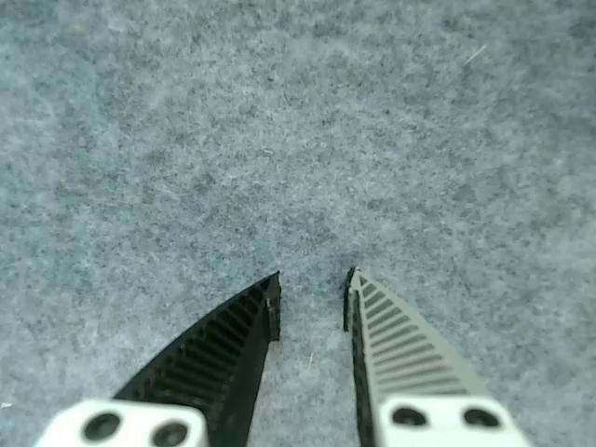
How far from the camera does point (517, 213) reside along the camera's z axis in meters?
0.12

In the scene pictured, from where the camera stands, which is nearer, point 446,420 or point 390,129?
point 446,420

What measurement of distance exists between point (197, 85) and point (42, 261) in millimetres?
72

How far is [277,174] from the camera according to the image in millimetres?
121

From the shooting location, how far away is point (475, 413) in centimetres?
7.0

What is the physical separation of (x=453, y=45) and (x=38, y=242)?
0.13 metres

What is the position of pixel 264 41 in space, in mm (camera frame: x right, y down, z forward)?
(-9, -50, 117)

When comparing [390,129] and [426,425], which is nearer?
[426,425]

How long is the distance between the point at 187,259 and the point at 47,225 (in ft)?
0.14

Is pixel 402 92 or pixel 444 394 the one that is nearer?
pixel 444 394

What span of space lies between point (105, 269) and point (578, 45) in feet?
0.48

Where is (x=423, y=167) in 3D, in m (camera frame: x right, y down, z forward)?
(0.035, -0.015, 0.118)

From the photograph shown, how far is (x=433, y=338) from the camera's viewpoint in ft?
0.30

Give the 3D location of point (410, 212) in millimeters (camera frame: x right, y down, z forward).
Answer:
(32, -2, 120)

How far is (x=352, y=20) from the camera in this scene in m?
0.12

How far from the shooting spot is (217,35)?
0.387ft

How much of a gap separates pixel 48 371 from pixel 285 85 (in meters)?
0.12

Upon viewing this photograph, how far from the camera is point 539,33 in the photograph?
11.2 centimetres

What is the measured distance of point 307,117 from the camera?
4.69 inches

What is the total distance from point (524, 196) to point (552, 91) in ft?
0.09

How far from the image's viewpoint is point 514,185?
0.12 m
